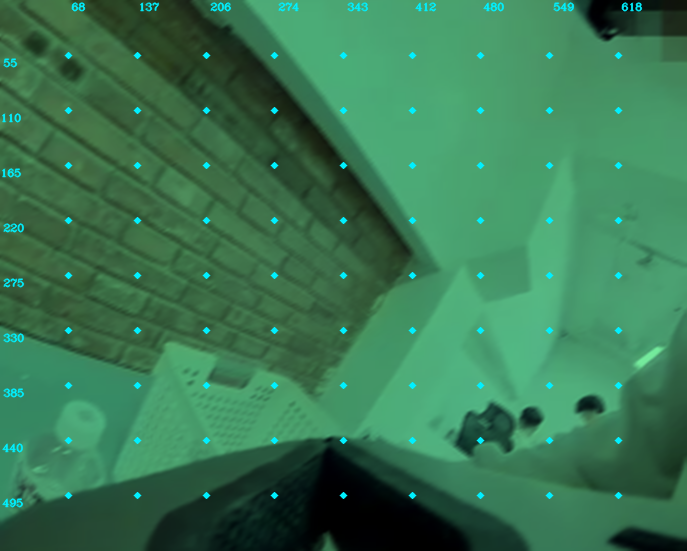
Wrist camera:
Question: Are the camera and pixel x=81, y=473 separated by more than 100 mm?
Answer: yes

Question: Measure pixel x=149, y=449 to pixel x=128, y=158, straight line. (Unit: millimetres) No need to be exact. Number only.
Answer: 470

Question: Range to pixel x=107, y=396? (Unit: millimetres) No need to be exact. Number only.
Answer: 493

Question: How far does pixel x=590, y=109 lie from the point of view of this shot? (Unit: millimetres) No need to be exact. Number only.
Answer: 1132

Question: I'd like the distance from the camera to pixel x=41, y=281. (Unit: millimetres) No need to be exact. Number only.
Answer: 434

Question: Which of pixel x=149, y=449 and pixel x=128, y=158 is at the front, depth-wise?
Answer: pixel x=149, y=449

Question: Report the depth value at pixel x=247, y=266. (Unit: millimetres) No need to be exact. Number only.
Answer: 731

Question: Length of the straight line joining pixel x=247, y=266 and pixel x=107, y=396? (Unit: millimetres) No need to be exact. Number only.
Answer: 407

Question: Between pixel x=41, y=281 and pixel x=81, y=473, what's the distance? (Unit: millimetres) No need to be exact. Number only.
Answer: 469

